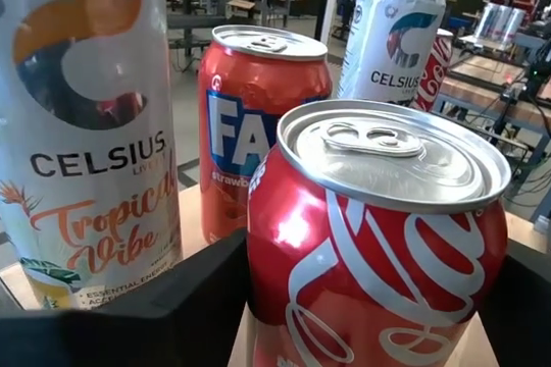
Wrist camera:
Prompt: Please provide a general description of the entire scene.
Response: Several beverage cans stand close together, with a red Coca-Cola can in front between dark gripper fingers. A Celsius can labelled Tropical Vibe is on the left, a red Fanta can is behind, and another Celsius can and a further red cola can are partly visible farther back. The background appears to be an indoor workspace with tables and equipment.

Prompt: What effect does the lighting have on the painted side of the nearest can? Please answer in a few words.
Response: A bright, glossy highlight

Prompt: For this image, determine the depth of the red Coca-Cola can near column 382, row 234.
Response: Its depth is about 6.4 cm.

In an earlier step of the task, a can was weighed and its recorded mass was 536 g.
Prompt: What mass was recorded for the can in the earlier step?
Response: The recorded mass of the can was 536 g.

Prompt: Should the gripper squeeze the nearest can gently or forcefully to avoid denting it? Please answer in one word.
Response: Gently

